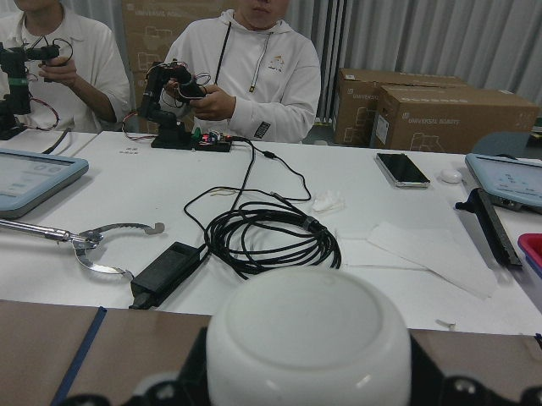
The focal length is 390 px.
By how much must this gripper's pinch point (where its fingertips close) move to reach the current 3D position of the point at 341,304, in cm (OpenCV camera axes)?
(0.9, -2.8, -4.4)

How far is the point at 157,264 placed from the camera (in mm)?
573

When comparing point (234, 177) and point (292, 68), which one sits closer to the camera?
point (234, 177)

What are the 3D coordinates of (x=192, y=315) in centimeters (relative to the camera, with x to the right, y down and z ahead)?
(-8.8, 12.4, 43.3)

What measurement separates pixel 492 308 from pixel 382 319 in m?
0.56

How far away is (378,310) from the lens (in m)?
0.11

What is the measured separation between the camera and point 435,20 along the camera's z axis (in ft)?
9.46

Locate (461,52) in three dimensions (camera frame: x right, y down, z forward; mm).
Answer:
(1441, -1146, 2992)

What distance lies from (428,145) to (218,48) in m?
1.66

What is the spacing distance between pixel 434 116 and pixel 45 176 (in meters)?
2.21

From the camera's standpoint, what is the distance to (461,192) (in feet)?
2.84

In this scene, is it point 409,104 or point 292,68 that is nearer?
point 292,68

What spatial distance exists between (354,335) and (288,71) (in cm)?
128.3

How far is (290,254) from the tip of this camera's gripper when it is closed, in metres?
0.46

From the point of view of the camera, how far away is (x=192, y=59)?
52.10 inches

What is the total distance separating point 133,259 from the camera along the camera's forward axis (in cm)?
62.4

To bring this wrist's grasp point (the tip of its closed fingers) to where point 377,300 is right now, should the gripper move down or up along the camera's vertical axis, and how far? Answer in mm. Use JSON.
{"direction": "up", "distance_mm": 29}

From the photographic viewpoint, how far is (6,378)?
0.36 metres

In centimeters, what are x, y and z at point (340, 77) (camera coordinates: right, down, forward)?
(49.8, -93.3, 292.0)

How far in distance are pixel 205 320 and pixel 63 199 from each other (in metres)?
0.49

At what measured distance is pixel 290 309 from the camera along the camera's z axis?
0.12 metres

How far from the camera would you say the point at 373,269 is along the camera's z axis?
0.63 meters

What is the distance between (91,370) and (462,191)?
2.612 ft

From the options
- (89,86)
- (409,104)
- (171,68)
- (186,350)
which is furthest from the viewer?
(409,104)

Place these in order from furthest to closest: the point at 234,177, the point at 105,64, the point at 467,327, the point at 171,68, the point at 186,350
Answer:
the point at 105,64, the point at 171,68, the point at 234,177, the point at 467,327, the point at 186,350

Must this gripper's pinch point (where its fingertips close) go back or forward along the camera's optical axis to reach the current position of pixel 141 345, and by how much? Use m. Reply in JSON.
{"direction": "forward", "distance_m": 0.237}

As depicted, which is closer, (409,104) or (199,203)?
(199,203)
